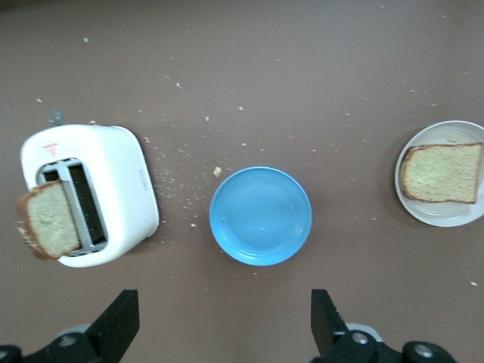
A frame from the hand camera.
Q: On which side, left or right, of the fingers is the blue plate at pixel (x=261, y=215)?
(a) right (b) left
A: (a)
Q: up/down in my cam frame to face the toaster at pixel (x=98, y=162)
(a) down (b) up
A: (b)
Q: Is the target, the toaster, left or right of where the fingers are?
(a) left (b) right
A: (a)
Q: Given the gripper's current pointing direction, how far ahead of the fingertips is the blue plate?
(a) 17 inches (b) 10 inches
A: (a)
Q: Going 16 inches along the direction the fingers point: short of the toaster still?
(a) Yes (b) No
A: (b)
